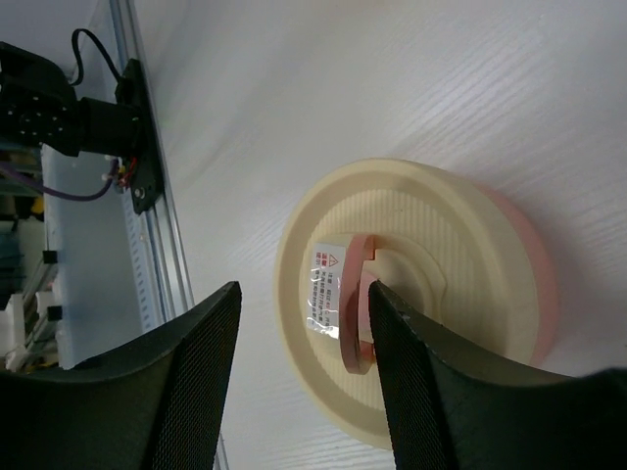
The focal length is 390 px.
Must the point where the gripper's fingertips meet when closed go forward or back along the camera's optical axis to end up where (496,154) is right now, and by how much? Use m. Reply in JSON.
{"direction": "forward", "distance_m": 0.029}

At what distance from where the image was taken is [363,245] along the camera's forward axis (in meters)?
0.148

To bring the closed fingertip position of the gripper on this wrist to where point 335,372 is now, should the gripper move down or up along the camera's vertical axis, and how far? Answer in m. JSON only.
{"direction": "down", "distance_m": 0.039}

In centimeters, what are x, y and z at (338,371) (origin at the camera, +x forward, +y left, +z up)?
(16.6, -1.1, -5.8)

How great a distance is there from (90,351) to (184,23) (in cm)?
51.9

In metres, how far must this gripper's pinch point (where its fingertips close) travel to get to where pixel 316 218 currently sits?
0.043

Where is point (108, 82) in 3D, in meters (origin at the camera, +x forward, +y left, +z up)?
(0.588, 0.318, 0.241)

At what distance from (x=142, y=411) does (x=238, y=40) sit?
1.113ft

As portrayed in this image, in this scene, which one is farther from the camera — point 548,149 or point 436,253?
point 548,149

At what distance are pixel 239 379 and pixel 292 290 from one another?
0.177m

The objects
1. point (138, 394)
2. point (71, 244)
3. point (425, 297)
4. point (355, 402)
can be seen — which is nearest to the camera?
point (138, 394)

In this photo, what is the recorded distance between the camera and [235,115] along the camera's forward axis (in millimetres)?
335

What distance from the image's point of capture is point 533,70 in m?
0.166

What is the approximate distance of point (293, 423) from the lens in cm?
27.8

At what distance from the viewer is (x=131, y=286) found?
0.500 meters

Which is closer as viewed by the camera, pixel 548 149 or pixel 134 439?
pixel 134 439

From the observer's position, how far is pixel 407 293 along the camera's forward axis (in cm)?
14.0

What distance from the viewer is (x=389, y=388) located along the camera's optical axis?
114 mm

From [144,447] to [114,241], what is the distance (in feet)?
1.814

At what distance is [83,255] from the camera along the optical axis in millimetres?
659

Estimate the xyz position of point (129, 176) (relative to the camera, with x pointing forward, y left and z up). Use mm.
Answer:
(485, 233, 78)

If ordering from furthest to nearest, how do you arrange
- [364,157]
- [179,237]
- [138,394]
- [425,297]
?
[179,237]
[364,157]
[425,297]
[138,394]

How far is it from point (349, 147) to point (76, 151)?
340 mm

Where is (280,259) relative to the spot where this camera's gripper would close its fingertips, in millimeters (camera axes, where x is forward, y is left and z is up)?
(44, 13, 9)

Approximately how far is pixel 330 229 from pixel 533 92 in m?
0.107

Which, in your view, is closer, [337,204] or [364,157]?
[337,204]

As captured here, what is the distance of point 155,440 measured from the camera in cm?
6.7
